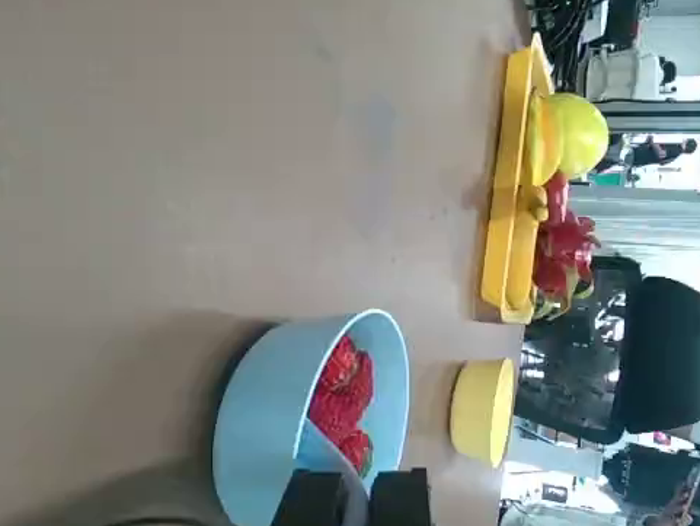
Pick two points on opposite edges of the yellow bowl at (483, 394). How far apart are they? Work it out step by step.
True size ≈ 9.8 cm
Opposite edges: (477, 458), (486, 362)
Apparent size = √((486 - 477)² + (458 - 362)²) = 96 px
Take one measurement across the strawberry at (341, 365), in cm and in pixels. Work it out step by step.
True size ≈ 2.4 cm
Opposite edges: (329, 390), (352, 343)
Apparent size = √((352 - 329)² + (390 - 343)²) = 52 px
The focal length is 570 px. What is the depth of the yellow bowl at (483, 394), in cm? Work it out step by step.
Distance from the camera = focal length × true size / apparent size = 570 × 9.8 / 96 = 58.2 cm
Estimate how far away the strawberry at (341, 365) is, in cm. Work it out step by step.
Distance from the camera = focal length × true size / apparent size = 570 × 2.4 / 52 = 26.3 cm
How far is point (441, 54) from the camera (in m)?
0.441
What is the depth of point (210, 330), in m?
0.224
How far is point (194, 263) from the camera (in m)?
0.211
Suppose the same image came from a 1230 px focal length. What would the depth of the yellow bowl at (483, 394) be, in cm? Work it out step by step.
Distance from the camera = focal length × true size / apparent size = 1230 × 9.8 / 96 = 125.6 cm
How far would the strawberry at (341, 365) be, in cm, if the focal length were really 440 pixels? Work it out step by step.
Distance from the camera = focal length × true size / apparent size = 440 × 2.4 / 52 = 20.3 cm
